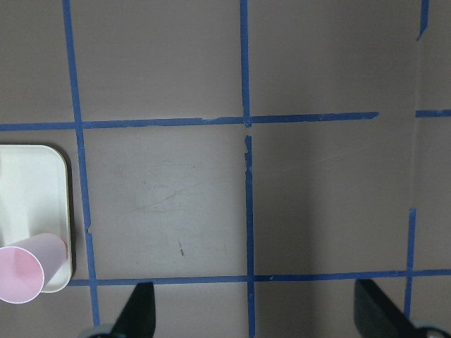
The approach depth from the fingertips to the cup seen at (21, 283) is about 27.5 cm.
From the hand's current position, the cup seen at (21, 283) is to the left.
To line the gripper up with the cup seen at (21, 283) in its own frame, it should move 30.0 cm to the left and 13.1 cm down.
